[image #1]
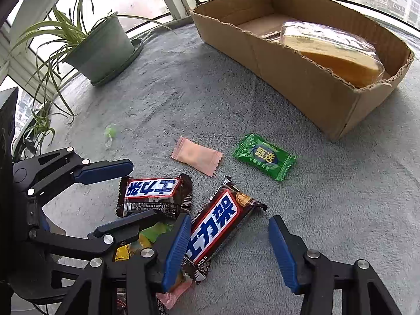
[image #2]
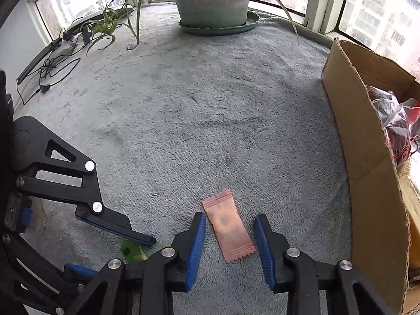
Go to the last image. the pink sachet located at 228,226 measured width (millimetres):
20
